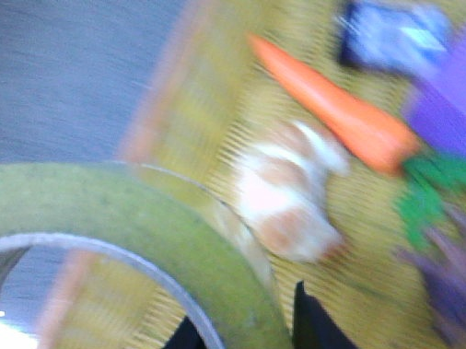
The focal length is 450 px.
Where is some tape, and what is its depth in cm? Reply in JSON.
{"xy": [140, 215], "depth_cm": 9.6}
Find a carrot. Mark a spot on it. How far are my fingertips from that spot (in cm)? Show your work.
Where the fingertips would meet: at (258, 334), depth ≈ 11.7 cm
Carrot: at (379, 138), depth ≈ 33.8 cm
Forward = object depth − fingertip depth = 33.8 − 11.7 = 22.1 cm
Right of the fingertips ≈ 9.6 cm
Down from the fingertips ≈ -8.5 cm
Distance = √(forward² + right² + down²) = √(22.1² + 9.6² + (-8.5)²) = 25.6 cm
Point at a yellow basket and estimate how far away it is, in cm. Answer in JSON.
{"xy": [215, 98], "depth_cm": 33.7}
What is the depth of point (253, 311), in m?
0.10
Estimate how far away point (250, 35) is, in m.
0.35
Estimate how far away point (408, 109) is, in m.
0.36
